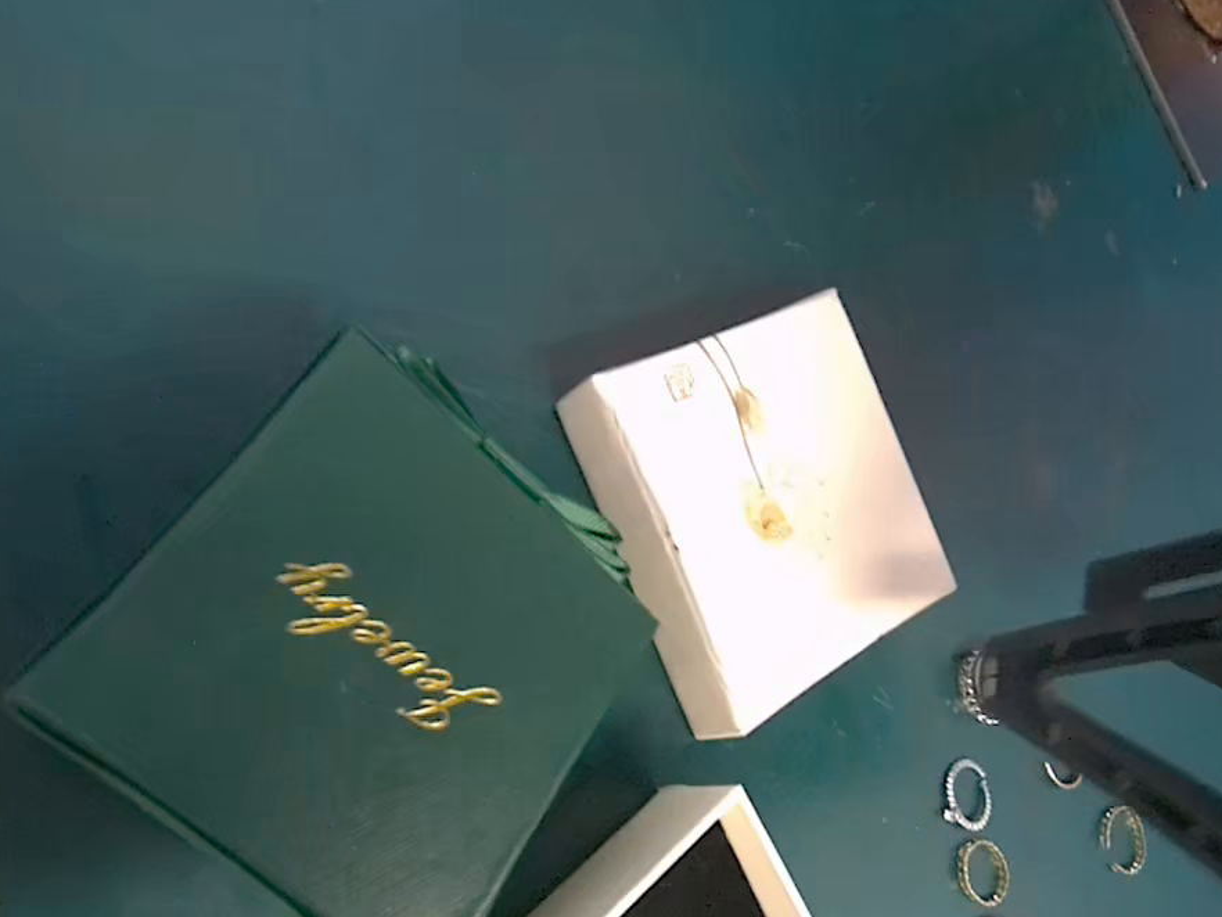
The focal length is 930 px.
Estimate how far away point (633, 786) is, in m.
0.225
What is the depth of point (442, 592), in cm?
17.2
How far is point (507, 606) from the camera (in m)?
0.178
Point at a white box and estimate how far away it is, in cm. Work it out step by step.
Position in the image: (736, 441)
Endpoints: (693, 343), (831, 669)
Apparent span = sqrt((831 - 693)^2 + (669 - 343)^2) = 354 px
Actual span: about 8.3 cm
Distance from the camera = focal length * actual span / apparent span = 930 * 8.3 / 354 = 21.8 cm
